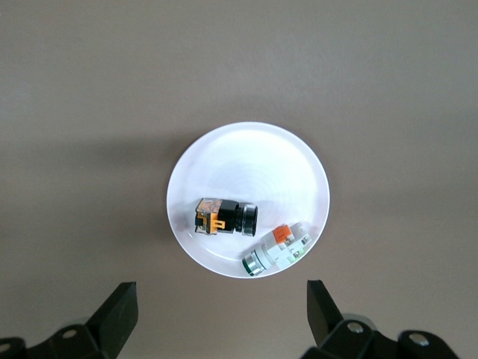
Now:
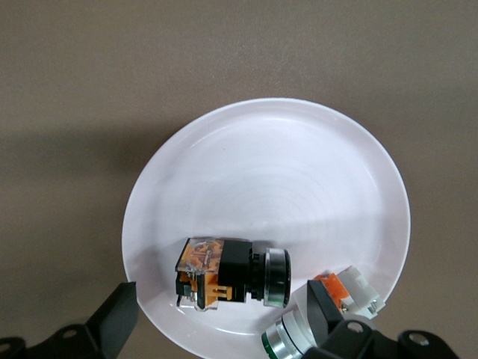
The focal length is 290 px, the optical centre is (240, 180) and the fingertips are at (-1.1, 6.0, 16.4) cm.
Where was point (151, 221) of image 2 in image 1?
[182, 188]
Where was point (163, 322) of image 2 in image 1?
[185, 244]
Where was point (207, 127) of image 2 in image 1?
[216, 135]
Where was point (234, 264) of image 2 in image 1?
[227, 210]
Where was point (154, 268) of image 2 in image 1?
[182, 215]
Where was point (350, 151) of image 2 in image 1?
[297, 154]
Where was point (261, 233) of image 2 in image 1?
[244, 198]
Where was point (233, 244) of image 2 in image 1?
[227, 201]
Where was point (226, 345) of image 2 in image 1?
[222, 264]
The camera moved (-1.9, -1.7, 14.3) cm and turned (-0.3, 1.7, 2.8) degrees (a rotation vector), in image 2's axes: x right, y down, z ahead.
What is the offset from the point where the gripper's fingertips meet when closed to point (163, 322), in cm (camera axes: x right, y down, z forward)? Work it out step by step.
Match in image 1: (185, 244)
Lens distortion: small
With the camera's turn undone = (185, 244) rotated by (0.3, -1.7, -2.8) degrees = (179, 246)
Shift in y = 246 - 322 = -76 px
Pixels from centre = 246 - 180 = 66 px
Depth = (focal length * move down - pixels from centre * move ahead) / shift = (290 * (-1.7) - 66 * 14.3) / (-76) = (-493 - 943.8) / (-76) = -1436.8 / (-76) = 18.9 cm
Right of the camera = (x - centre x) * depth / focal length = (163 - 240) * 18.9 / 290 = -5.0 cm
Down from the camera = (y - centre y) * depth / focal length = (322 - 180) * 18.9 / 290 = 9.3 cm
Offset = (right, down, depth) - fingertips = (-5.0, 9.3, 18.9) - (-1.1, 6.0, 16.4) = (-3.9, 3.3, 2.5) cm
Between the fingers? no
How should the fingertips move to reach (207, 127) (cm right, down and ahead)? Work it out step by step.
Match in image 1: (216, 135)
Lens distortion: small
With the camera's turn undone = (216, 135) rotated by (0.3, -1.7, -2.8) degrees = (205, 135)
Shift in y = 135 - 127 = 8 px, too small to triangulate
Depth by eye ≈ 17.0 cm
Right of the camera = (x - centre x) * depth / focal length = (207 - 240) * 17.0 / 290 = -1.9 cm
Down from the camera = (y - centre y) * depth / focal length = (127 - 180) * 17.0 / 290 = -3.1 cm
Offset = (right, down, depth) - fingertips = (-1.9, -3.1, 17.0) - (-1.1, 6.0, 16.4) = (-0.8, -9.1, 0.6) cm
Between the fingers? no
